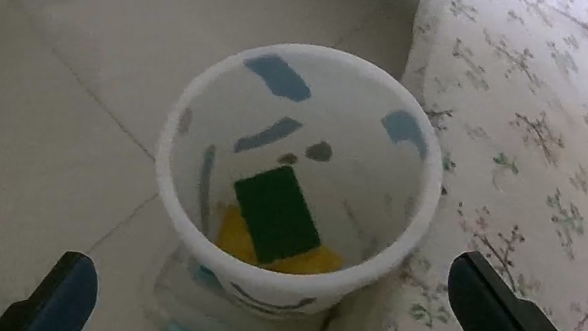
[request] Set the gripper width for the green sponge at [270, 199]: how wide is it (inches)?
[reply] 2.3 inches
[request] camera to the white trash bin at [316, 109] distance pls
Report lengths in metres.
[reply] 0.365 metres
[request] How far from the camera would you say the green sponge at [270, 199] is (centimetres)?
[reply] 38.6 centimetres
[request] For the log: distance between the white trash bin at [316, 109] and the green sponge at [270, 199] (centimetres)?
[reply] 9.3 centimetres
